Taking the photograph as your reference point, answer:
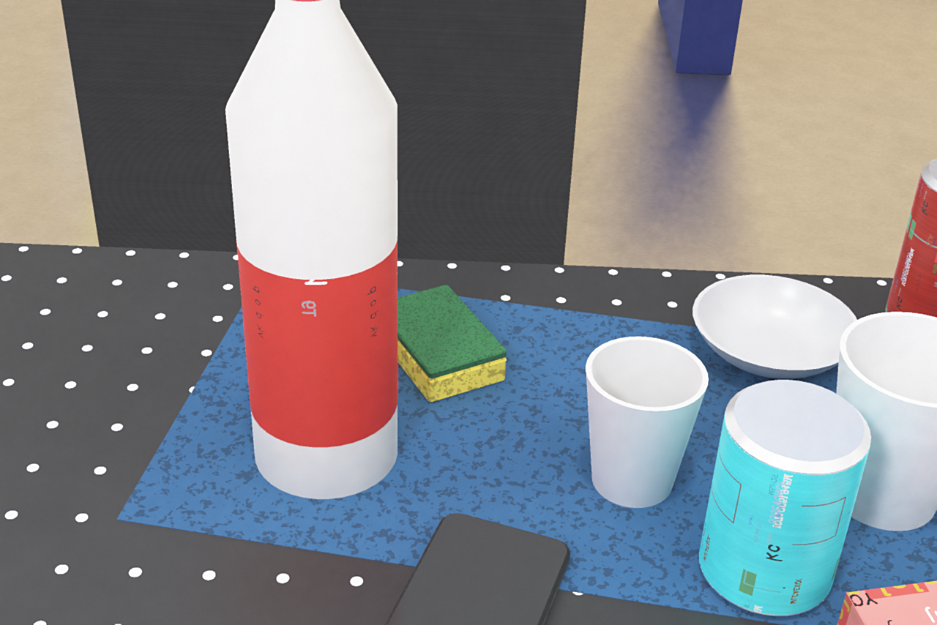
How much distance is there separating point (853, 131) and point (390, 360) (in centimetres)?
242.4

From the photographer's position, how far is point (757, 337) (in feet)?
2.967

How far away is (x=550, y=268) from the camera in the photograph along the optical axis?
97.8 centimetres

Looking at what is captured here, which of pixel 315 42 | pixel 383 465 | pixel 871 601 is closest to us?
pixel 315 42

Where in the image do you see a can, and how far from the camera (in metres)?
(782, 495), 0.645 metres

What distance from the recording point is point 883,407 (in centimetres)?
69.9

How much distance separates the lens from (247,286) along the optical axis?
2.290 feet

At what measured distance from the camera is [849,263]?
2468 millimetres

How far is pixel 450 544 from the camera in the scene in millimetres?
723

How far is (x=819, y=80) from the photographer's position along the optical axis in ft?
10.372

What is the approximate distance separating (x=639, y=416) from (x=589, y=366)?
46mm

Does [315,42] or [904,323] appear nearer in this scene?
[315,42]

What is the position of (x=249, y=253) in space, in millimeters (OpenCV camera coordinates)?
(-116, -31, 682)

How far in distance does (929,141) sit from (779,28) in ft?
2.220

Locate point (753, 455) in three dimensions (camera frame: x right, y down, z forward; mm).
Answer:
(142, 71, 643)

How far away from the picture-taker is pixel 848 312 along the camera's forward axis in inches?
35.09

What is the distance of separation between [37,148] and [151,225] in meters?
0.763
